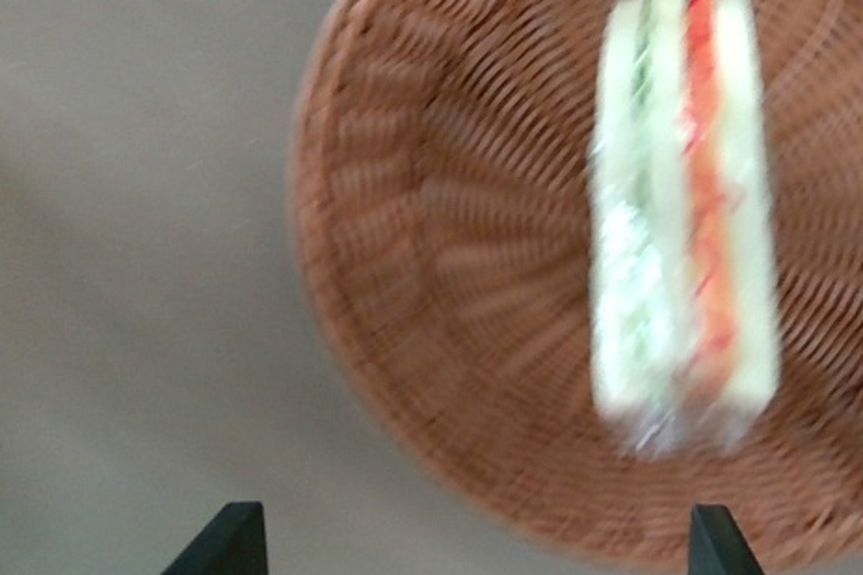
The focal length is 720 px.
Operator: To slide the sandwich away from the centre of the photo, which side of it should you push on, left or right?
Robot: left
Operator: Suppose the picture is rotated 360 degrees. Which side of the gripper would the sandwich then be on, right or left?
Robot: right
